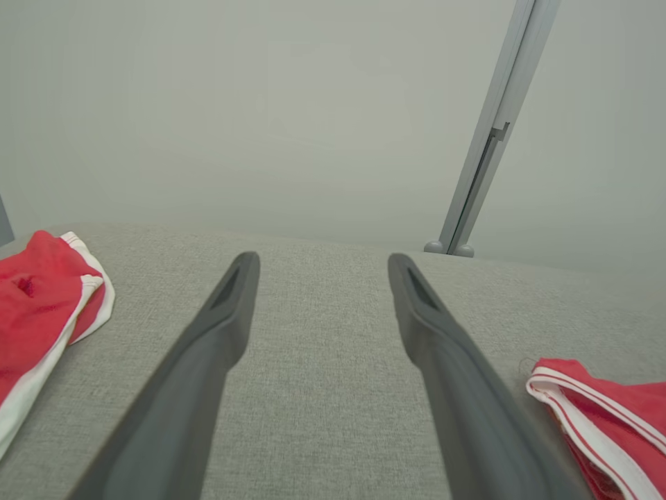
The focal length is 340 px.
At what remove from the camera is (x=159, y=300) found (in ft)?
0.935

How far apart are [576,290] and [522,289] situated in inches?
3.05

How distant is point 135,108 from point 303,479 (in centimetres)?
66.1

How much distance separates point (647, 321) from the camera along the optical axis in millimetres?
349

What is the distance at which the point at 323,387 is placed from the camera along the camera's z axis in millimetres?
229

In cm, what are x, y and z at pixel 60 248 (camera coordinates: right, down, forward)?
(-26.4, -0.1, 32.1)

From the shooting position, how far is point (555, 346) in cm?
29.0

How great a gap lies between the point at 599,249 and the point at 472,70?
0.499 meters

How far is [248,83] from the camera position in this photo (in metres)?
0.578

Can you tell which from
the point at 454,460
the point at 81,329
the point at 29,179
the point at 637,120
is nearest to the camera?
the point at 454,460

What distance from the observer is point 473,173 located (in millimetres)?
660

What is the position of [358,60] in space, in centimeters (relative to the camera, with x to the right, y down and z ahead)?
(4.3, -31.8, 55.8)

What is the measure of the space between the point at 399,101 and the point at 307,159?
198mm

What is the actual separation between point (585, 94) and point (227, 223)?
72.0 centimetres

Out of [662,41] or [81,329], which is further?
[662,41]

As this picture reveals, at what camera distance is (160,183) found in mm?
674

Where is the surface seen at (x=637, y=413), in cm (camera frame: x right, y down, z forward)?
(18.9, 10.2, 20.3)

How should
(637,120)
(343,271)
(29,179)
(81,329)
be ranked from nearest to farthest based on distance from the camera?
(81,329) → (343,271) → (637,120) → (29,179)

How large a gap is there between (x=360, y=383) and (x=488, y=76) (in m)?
0.568

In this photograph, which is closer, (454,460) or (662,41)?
(454,460)

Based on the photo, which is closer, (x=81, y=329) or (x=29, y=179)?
(x=81, y=329)

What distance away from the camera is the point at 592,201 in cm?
67.9

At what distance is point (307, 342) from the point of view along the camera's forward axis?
0.263 metres
